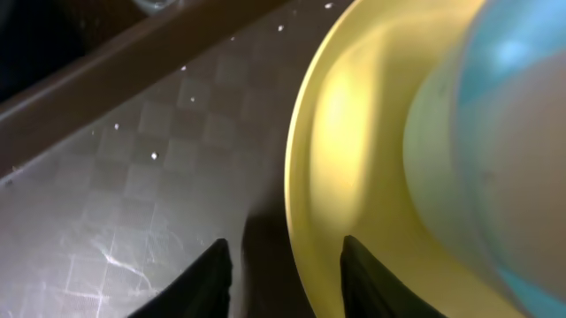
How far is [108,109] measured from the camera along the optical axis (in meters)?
0.11

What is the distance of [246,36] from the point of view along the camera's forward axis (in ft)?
0.38

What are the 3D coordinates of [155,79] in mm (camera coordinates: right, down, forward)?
(-49, -30, 112)

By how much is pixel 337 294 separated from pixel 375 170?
5.0 centimetres

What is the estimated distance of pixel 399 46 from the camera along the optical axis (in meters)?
0.12

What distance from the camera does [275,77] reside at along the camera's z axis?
117 millimetres

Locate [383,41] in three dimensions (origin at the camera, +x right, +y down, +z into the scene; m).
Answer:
(0.041, -0.047, 0.115)

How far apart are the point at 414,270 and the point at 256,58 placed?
10.6 cm

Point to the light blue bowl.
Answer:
(513, 106)

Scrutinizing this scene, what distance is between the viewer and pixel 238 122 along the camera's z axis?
114 mm

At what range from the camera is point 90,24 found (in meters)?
0.11

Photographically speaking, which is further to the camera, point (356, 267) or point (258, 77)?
point (258, 77)

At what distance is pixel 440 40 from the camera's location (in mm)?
118

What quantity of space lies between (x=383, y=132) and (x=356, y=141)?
1.2 centimetres

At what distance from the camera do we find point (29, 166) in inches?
4.17

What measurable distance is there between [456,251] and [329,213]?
53 millimetres

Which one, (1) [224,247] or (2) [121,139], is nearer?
(1) [224,247]
